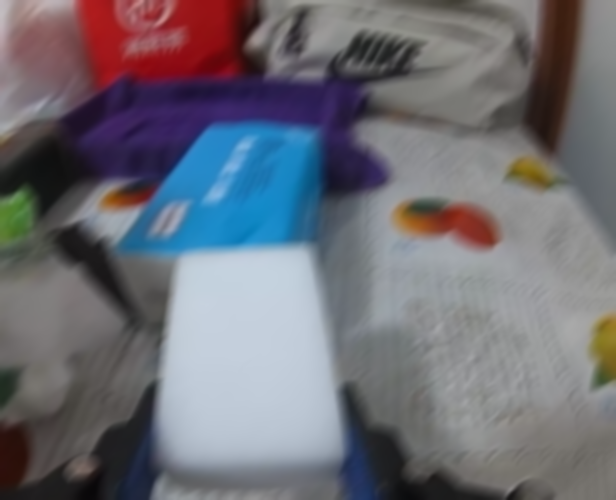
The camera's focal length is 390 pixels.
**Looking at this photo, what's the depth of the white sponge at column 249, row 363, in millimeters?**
104 millimeters

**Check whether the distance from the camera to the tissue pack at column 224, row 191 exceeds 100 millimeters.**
yes

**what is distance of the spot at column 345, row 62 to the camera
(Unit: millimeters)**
431 millimeters

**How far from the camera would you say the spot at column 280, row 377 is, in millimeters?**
102 millimeters

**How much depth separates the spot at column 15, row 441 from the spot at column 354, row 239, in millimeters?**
128 millimeters

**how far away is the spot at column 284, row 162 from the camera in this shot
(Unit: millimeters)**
230 millimeters

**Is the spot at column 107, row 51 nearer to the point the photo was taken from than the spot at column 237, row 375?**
no

